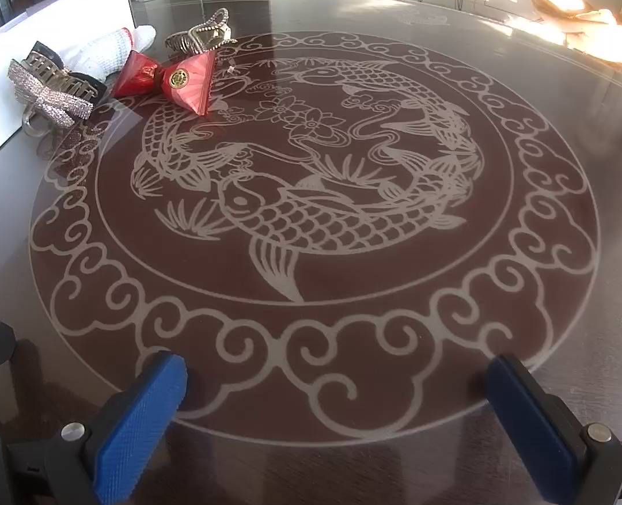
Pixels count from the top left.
> Along the viewing direction, how far away is the point at (65, 387)? A rough figure will do. Spell it out.
eleven centimetres
> Can you tell how far the point at (421, 318) is from the camera? A rough figure will do. Spell it out.
twelve centimetres
> Please compare the point at (247, 460) and the point at (406, 126) and say which is nearer to the camera.
the point at (247, 460)
> How far from the camera would you say the point at (435, 71) is? A rough figure will do. Spell it out.
twenty-four centimetres
> The point at (463, 56) closer than 20 centimetres to the lens? Reply YES or NO.
NO
